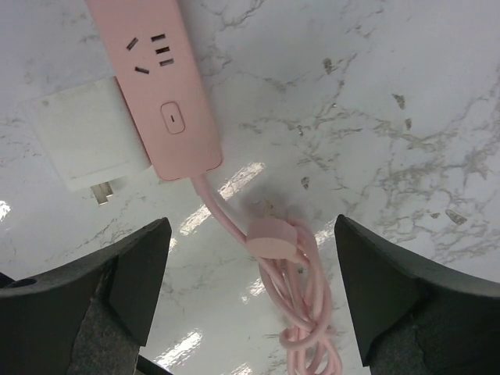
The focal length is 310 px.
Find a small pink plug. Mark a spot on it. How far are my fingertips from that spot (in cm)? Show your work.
Where the fingertips would meet: at (251, 227), depth ≈ 14.9 cm
Small pink plug: at (271, 237), depth ≈ 20.5 cm
Ahead = object depth − fingertip depth = 20.5 − 14.9 = 5.6 cm
Right of the fingertips ≈ 1.3 cm
Down from the fingertips ≈ 1.4 cm
Straight-line distance = √(ahead² + right² + down²) = √(5.6² + 1.3² + 1.4²) = 5.9 cm
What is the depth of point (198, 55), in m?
0.19
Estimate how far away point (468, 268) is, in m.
0.30
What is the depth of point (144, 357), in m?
0.28
